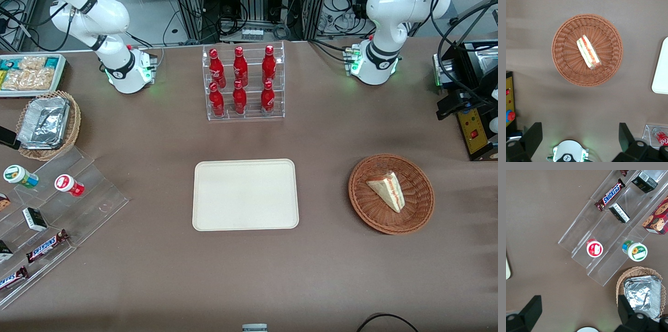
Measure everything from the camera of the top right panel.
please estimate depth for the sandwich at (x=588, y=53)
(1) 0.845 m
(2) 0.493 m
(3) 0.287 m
(2) 0.493 m
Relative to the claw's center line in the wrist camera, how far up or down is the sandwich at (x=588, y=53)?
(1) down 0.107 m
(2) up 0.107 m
(2) up 0.107 m
